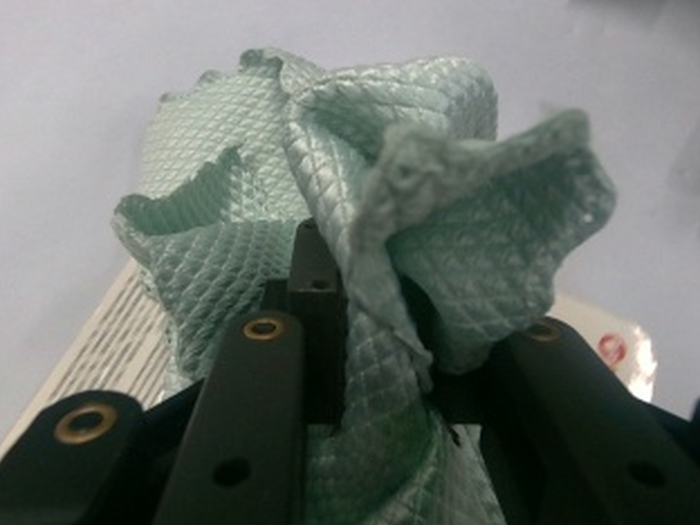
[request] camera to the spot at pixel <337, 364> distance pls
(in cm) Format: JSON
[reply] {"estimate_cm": 7.5}
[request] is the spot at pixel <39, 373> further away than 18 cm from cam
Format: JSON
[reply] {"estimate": false}
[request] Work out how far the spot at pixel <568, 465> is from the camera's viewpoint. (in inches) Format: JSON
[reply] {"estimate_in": 2.1}
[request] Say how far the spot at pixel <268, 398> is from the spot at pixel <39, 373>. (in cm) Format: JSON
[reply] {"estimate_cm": 9.1}
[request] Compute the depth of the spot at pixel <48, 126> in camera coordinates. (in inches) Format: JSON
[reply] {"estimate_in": 5.8}
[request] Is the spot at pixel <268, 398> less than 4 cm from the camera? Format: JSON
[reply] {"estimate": false}
